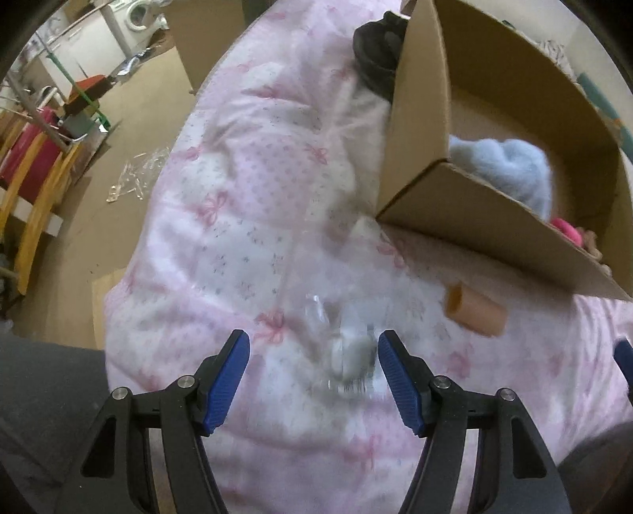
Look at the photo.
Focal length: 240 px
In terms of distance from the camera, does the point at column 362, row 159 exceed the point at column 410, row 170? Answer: Yes.
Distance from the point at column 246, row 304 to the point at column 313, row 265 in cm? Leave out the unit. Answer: 5
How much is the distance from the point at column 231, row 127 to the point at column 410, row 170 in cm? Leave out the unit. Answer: 15
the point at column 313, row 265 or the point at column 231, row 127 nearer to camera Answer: point at column 313, row 265
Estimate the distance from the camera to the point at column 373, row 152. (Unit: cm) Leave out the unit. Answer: 17
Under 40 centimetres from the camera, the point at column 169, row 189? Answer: Yes.
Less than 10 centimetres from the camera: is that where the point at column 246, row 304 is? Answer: No.
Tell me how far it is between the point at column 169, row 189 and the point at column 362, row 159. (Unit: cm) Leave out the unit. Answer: 16
